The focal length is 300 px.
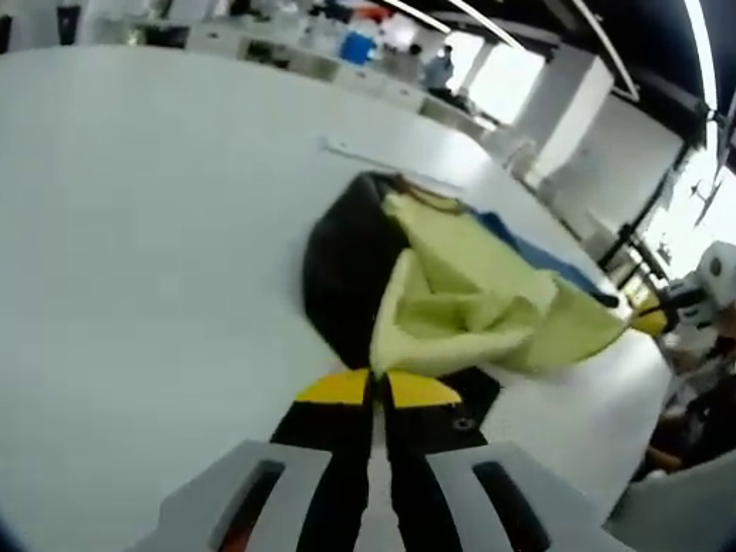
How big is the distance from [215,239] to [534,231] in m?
0.61

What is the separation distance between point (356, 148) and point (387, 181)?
0.11m

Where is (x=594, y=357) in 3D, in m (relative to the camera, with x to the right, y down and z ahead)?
(0.310, 0.123, 0.322)

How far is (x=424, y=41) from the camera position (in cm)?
486.5

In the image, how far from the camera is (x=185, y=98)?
0.37 m

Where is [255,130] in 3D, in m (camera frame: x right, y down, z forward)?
(-0.165, -0.207, 0.380)

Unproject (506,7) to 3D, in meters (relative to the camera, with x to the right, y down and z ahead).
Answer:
(2.123, -4.032, 2.866)

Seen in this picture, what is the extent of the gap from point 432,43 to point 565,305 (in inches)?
269.44

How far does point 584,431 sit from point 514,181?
0.86m

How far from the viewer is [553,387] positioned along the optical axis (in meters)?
0.25

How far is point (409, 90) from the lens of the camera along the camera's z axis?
2.09 m

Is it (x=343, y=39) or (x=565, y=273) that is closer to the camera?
(x=565, y=273)

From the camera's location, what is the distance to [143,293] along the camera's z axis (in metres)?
0.16

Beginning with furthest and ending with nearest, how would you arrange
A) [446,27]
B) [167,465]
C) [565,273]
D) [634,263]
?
[446,27] → [634,263] → [565,273] → [167,465]

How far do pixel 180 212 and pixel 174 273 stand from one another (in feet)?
0.23

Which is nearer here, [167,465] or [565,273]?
[167,465]

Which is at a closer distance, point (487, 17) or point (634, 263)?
point (634, 263)

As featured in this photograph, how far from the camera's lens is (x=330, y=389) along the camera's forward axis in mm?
105

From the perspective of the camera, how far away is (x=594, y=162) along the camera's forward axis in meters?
3.35

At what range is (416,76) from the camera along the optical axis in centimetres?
311.7

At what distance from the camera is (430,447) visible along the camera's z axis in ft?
0.22

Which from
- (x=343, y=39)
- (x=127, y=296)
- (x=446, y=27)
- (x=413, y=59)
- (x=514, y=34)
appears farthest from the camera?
(x=446, y=27)

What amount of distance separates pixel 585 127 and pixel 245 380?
16.073ft
